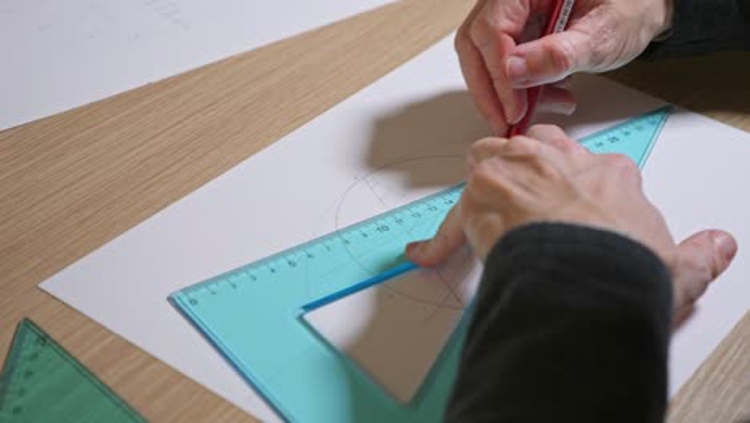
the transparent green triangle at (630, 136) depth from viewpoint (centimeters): 72.4
